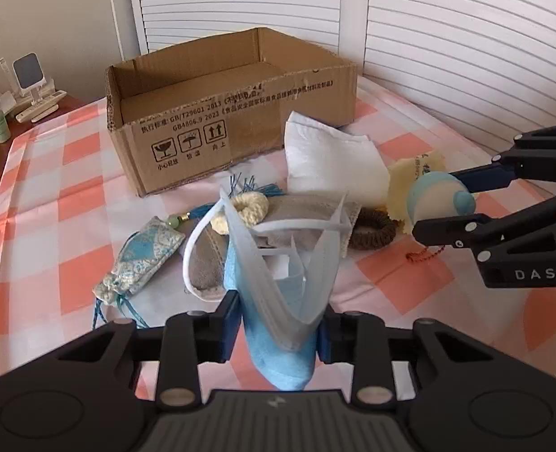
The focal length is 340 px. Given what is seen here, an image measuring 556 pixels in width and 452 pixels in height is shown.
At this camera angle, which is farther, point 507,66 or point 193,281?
point 507,66

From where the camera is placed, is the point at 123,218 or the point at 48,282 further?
the point at 123,218

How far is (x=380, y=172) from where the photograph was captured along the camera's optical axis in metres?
0.301

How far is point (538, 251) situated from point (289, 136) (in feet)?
0.802

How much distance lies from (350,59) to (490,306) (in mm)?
478

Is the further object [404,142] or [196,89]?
[196,89]

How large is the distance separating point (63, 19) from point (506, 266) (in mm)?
1136

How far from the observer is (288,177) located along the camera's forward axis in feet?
0.946

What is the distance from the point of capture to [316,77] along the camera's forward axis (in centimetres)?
30.4

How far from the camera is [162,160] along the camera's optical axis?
28.3cm

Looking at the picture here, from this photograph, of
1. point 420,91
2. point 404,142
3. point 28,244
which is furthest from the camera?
point 420,91

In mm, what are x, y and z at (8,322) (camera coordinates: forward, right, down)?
(204, -224, 82)

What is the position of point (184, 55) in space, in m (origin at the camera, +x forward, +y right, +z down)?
(0.449, -0.142, -0.258)

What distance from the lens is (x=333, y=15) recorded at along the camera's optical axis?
529mm

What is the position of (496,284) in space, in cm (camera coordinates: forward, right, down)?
(13.6, 10.6, 2.9)

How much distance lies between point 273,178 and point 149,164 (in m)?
0.116

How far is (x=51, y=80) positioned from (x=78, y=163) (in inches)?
24.27

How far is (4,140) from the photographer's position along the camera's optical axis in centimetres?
54.0

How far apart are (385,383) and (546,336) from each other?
226 millimetres

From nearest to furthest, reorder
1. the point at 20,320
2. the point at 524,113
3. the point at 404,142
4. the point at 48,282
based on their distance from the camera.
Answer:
the point at 20,320
the point at 48,282
the point at 404,142
the point at 524,113

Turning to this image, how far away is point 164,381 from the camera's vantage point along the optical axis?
0.065 metres

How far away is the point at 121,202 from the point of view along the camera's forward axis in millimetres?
301

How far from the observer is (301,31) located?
594 millimetres
